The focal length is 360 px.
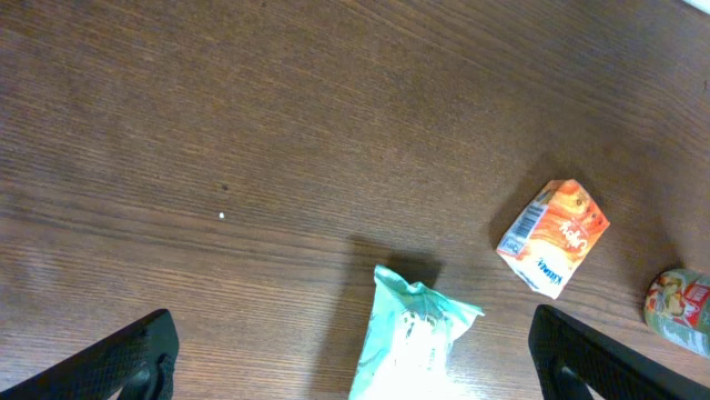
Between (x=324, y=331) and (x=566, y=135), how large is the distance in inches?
9.28

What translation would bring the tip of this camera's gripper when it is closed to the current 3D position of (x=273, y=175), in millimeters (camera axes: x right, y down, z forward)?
(-49, -49, 124)

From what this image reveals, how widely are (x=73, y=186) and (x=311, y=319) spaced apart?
156 mm

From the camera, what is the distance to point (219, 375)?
226 mm

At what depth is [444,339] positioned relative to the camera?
0.751 ft

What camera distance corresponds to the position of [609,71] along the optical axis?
0.285 m

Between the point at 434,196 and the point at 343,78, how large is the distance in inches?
3.96

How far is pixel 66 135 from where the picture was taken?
18.5cm

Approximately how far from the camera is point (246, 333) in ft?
0.747

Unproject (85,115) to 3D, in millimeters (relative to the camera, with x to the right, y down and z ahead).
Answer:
(-141, -45, 186)

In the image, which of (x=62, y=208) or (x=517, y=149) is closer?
(x=62, y=208)

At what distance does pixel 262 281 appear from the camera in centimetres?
22.6

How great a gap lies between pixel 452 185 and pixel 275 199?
0.123m

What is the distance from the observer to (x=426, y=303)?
230mm

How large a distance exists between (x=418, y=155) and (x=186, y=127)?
14.5cm

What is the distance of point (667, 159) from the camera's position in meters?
0.318

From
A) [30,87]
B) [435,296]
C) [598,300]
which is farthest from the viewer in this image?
[598,300]

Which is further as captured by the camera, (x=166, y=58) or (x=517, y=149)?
(x=517, y=149)

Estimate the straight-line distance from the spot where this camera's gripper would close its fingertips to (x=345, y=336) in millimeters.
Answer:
164

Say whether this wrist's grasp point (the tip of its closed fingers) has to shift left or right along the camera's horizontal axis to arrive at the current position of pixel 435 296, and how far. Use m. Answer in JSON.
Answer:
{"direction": "right", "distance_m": 0.053}

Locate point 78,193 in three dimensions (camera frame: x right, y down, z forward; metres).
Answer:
(-0.148, -0.004, 0.190)

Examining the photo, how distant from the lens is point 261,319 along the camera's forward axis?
9.03 inches

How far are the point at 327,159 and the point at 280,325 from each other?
0.111 metres

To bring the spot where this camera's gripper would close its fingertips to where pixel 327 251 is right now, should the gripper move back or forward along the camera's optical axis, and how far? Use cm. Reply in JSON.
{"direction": "forward", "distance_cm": 14.1}

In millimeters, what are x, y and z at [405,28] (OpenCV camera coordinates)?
(32, -111, 230)

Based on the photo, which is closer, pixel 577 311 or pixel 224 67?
pixel 224 67

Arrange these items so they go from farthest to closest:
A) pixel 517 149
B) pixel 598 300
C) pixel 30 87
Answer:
1. pixel 598 300
2. pixel 517 149
3. pixel 30 87
